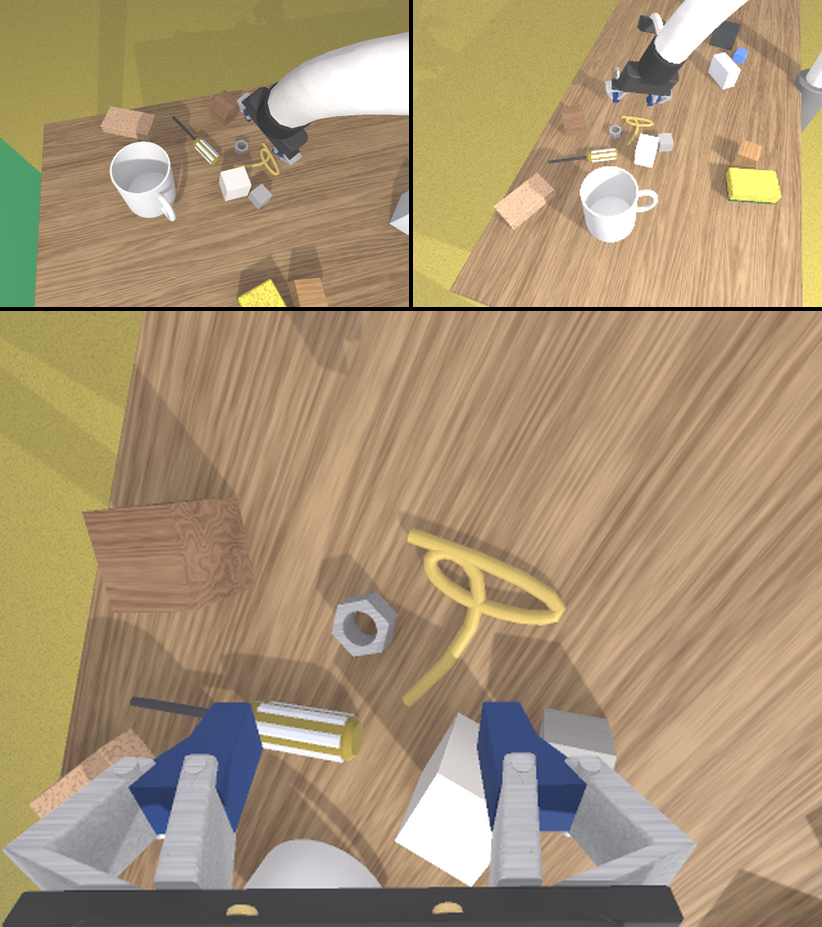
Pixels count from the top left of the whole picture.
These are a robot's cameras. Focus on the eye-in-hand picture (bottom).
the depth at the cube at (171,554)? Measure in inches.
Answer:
7.2
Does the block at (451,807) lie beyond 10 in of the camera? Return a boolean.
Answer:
false
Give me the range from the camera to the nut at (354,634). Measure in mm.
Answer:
217
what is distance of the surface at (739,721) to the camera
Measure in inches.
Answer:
7.4
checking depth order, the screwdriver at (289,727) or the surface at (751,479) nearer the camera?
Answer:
surface at (751,479)
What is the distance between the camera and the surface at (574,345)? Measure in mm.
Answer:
162
